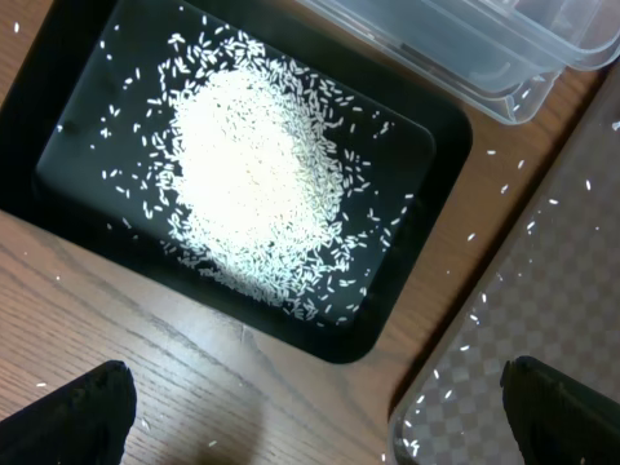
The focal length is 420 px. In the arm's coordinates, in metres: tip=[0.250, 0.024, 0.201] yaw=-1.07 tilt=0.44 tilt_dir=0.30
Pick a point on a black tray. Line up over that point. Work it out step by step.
Black tray: at (38, 175)
Spot straight below the gripper: (287, 274)
Error right in the image ≈ -0.172 m
Error up in the image ≈ 0.068 m
Image right, in the arm's axes = (cos(yaw), sin(yaw)) = (cos(-1.07), sin(-1.07)) = (0.480, -0.877)
Image up, in the arm's axes = (-sin(yaw), cos(yaw)) = (0.877, 0.480)
Move = error right · image right + error up · image up = -0.172 · (0.480, -0.877) + 0.068 · (0.877, 0.480) = (-0.023, 0.183) m
Goal = tip + move = (0.250, 0.024) + (-0.023, 0.183) = (0.227, 0.207) m
Distance to move = √((-0.023)² + 0.183²) = 0.184 m
Lined up before moving (within 0.02 m)? 0.184 ≥ 0.02, so no
